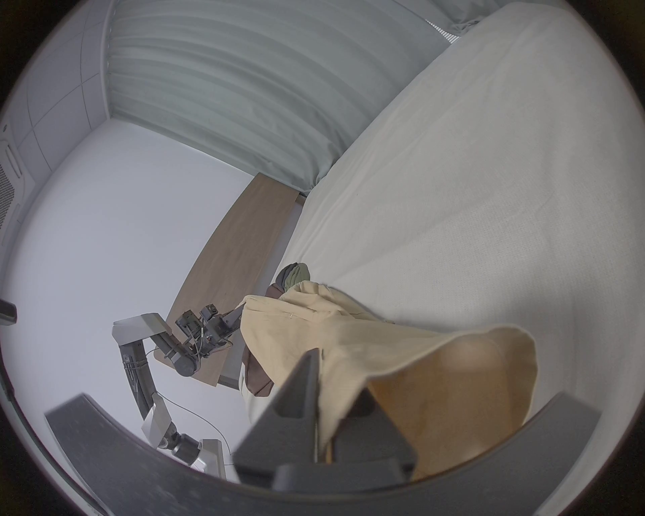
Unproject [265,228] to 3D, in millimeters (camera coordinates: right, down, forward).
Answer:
(-396, -206, 1179)

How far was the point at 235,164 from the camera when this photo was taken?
4.133 feet

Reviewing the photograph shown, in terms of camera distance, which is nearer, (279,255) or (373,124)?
(373,124)

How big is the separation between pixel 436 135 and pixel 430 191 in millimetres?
152

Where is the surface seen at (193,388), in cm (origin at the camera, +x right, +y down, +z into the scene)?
(-69.2, 69.8, 66.3)

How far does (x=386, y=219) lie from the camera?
30.4cm

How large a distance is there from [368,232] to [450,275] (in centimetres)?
20.5

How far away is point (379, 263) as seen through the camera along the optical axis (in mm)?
270

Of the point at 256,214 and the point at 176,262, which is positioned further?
the point at 256,214

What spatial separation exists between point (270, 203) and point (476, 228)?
131.5 centimetres

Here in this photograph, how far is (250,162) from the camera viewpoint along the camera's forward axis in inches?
48.91

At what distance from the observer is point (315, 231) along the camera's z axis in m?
0.689

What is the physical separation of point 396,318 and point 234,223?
3.827ft

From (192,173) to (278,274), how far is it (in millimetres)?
1222

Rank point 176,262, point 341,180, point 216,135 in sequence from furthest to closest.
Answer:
point 216,135
point 176,262
point 341,180

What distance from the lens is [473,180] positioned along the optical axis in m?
0.162

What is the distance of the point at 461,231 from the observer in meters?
0.159

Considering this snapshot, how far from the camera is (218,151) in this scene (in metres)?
1.157

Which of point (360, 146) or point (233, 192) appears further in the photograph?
point (233, 192)

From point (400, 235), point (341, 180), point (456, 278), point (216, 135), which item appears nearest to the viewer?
point (456, 278)

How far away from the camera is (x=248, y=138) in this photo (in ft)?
3.542

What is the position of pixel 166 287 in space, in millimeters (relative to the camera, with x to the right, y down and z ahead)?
(-923, 174, 810)

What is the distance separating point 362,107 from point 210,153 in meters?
1.251
